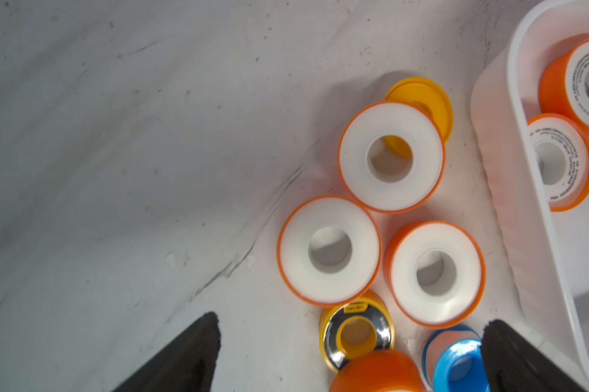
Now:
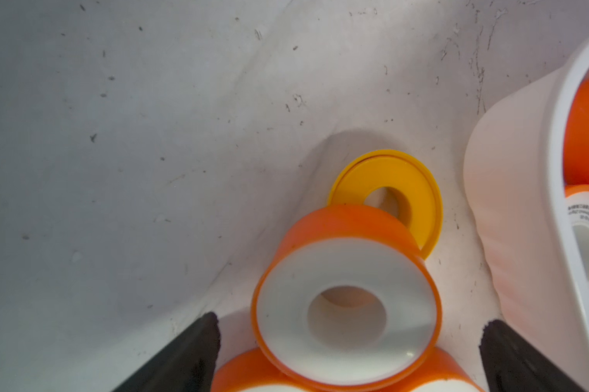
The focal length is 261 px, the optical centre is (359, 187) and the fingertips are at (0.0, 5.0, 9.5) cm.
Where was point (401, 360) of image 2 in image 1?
[419, 194]
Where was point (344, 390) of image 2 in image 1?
[383, 213]
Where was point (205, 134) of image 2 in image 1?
[314, 64]
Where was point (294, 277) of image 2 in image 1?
[363, 128]
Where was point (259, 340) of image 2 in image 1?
[339, 169]
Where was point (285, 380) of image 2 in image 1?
[350, 199]
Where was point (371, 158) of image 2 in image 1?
[408, 83]
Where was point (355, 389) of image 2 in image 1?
[390, 212]
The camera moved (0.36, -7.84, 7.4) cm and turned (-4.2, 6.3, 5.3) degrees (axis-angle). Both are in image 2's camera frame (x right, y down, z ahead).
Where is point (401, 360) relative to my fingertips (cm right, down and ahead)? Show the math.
Same point in image 1: (419, 194)
Lens distortion: small
Without the rotation = (419, 194) rotated by (4.2, -6.3, -5.3) degrees = (389, 171)
Parallax in y = 171 - 360 = -189 px
Pixels from centre = 171 - 187 = -16 px
Depth = (focal length · move down - pixels from centre · move ahead) / parallax = (261 · (-7.84) - (-16) · 7.4) / (-189) = (-2046.24 - (-118.4)) / (-189) = -1927.84 / (-189) = 10.2 cm
Right of the camera ≈ 1.6 cm
Down from the camera ≈ 6.4 cm
From the fingertips = (right, down, depth) - fingertips = (1.6, 6.4, 10.2) - (0.0, 5.0, 9.5) = (1.6, 1.4, 0.7) cm
Between the fingers? maybe
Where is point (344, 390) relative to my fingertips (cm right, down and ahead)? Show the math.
Same point in image 1: (383, 213)
Lens distortion: small
Without the rotation = (383, 213) rotated by (4.2, -6.3, -5.3) degrees = (356, 193)
Parallax in y = 193 - 390 = -197 px
Pixels from centre = 193 - 187 = 6 px
Depth = (focal length · move down - pixels from centre · move ahead) / parallax = (261 · (-7.84) - 6 · 7.4) / (-197) = (-2046.24 - 44.4) / (-197) = -2090.64 / (-197) = 10.6 cm
Right of the camera ≈ -0.6 cm
Down from the camera ≈ 7.8 cm
From the fingertips = (right, down, depth) - fingertips = (-0.6, 7.8, 10.6) - (0.0, 5.0, 9.5) = (-0.6, 2.8, 1.1) cm
Between the fingers? no
